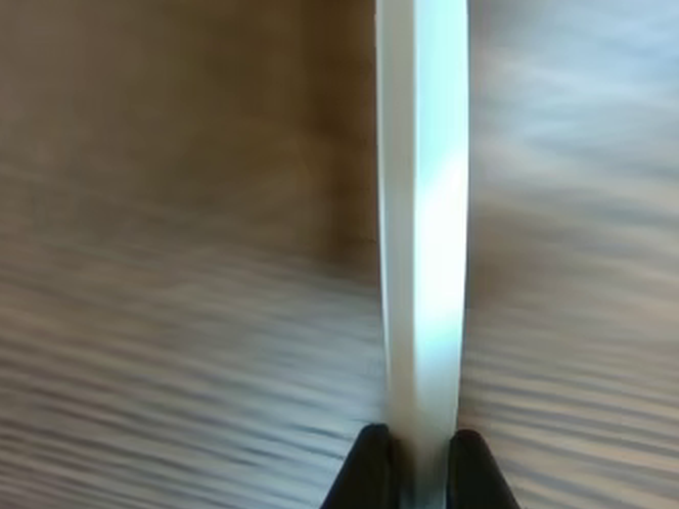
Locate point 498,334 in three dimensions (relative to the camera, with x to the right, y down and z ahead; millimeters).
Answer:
(28, 14, 116)

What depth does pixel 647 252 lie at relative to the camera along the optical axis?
108 mm

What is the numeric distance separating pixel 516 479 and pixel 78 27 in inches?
4.31

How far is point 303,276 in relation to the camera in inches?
4.61

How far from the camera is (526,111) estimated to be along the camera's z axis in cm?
10.4

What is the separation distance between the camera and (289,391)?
0.408 ft

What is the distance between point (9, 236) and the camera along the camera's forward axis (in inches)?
4.76

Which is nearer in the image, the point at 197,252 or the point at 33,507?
the point at 197,252

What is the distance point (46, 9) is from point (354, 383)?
0.080 m

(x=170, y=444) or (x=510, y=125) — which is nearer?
(x=510, y=125)

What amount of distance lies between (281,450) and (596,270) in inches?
2.63

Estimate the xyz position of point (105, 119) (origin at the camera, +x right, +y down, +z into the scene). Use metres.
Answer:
(-0.037, -0.022, 0.112)

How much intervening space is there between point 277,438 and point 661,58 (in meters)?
0.095

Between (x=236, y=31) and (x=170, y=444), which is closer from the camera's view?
(x=236, y=31)

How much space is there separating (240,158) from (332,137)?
1.6 cm

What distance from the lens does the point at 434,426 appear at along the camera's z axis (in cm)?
9.5

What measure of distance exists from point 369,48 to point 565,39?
31mm

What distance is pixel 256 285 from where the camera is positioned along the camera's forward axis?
0.389ft

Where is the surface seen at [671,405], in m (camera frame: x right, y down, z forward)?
(0.061, 0.028, 0.117)

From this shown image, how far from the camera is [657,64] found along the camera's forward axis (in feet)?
0.324

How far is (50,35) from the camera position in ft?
0.358
